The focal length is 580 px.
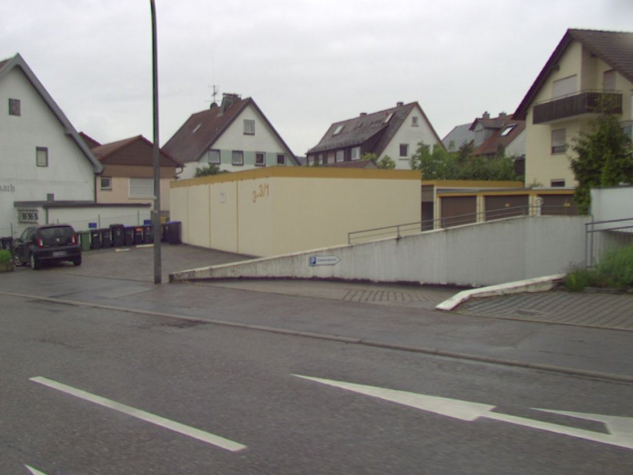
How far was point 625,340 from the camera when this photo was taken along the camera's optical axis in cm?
708

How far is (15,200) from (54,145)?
3887 mm

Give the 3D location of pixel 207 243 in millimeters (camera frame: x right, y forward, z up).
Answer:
(-4581, 24043, -262)

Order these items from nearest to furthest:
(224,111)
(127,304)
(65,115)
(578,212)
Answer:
(127,304) < (578,212) < (65,115) < (224,111)

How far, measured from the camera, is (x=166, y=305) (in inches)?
426

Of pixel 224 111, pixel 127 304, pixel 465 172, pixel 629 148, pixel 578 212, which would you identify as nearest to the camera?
pixel 127 304

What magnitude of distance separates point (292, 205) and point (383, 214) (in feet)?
11.9

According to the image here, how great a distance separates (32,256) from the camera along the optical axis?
1857 cm

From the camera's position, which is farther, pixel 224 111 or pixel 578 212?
pixel 224 111

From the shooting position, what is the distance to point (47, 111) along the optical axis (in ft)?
103

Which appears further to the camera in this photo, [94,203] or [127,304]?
[94,203]

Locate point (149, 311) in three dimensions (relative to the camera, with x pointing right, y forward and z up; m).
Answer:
(-3.00, 10.25, -1.30)

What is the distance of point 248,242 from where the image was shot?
20.4m

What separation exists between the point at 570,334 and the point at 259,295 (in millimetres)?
5754

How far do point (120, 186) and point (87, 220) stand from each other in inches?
209

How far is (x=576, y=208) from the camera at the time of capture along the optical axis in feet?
78.0

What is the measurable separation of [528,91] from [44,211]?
27.8 metres

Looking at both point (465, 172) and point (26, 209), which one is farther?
point (465, 172)

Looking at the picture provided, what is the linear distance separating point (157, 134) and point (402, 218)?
10575mm

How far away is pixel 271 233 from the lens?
735 inches

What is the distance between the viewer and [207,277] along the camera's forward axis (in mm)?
13697

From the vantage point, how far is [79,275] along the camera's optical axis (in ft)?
55.4

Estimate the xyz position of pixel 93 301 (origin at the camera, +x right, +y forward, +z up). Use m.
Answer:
(-4.61, 11.70, -1.29)
